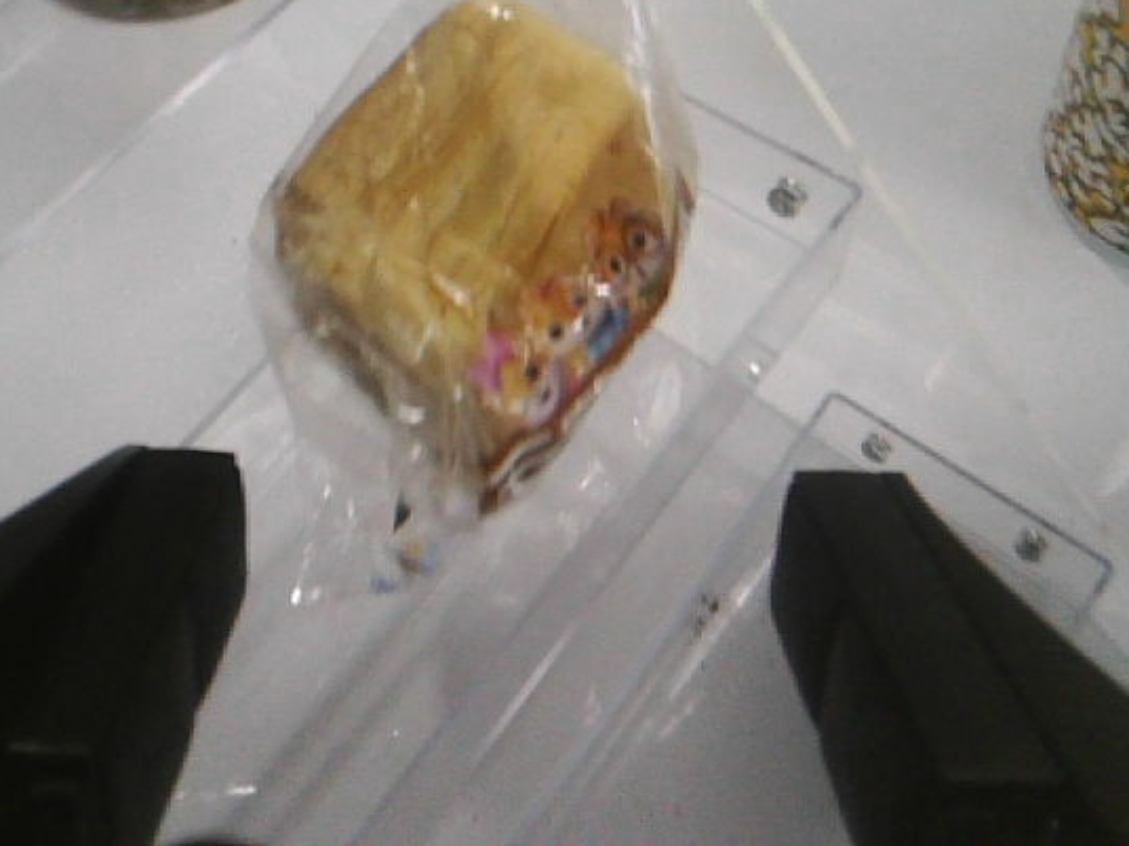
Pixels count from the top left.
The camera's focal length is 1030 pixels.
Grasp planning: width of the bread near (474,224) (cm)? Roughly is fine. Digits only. 6
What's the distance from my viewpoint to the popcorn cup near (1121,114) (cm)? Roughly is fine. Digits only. 29
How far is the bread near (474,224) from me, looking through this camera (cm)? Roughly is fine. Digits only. 17
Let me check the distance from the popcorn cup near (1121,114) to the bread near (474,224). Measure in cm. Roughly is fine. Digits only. 22
